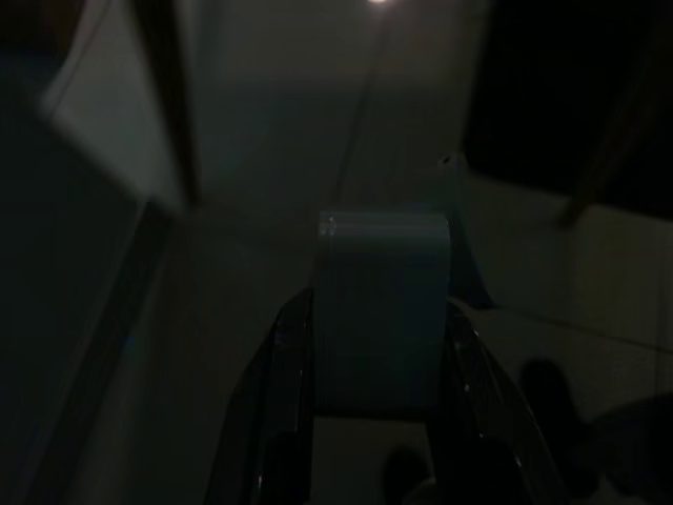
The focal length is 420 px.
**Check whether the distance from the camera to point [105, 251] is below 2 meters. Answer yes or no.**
yes

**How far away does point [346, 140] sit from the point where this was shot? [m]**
0.807 meters

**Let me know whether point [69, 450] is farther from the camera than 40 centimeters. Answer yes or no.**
yes

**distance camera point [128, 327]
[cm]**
71.4 centimeters

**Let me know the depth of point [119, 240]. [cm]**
65.4 centimeters

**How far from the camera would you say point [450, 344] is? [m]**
0.079 meters

